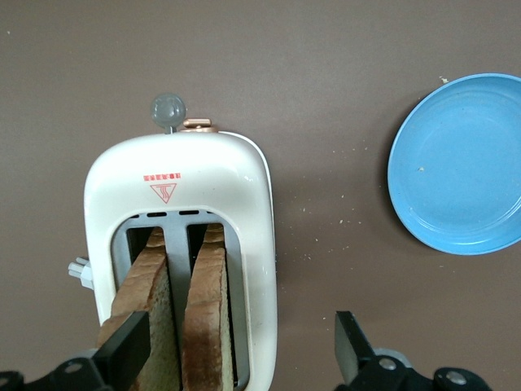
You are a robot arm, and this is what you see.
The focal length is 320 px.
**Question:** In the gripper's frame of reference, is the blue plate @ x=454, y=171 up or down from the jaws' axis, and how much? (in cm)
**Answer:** Move the gripper 7.6 centimetres up.

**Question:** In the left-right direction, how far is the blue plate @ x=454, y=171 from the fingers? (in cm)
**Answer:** Close to 23.1 centimetres right.

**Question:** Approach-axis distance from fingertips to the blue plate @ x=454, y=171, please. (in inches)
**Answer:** 8.1 inches along the approach axis.

